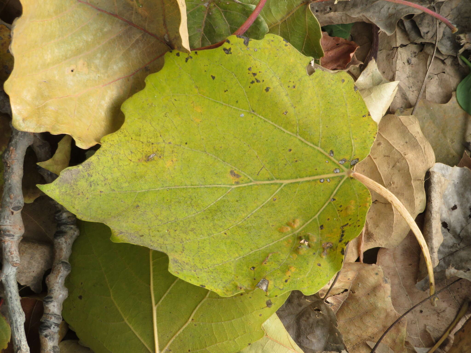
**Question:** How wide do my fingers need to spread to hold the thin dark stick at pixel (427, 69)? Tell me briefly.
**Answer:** Close to 1 mm.

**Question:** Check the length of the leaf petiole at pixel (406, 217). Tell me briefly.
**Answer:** 42 mm end to end.

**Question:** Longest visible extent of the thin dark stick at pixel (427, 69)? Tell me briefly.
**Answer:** Around 32 mm long.

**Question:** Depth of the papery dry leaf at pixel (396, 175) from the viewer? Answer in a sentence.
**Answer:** The papery dry leaf at pixel (396, 175) sits about 138 mm away.

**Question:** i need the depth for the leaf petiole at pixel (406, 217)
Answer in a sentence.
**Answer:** The camera is 125 mm from the leaf petiole at pixel (406, 217).

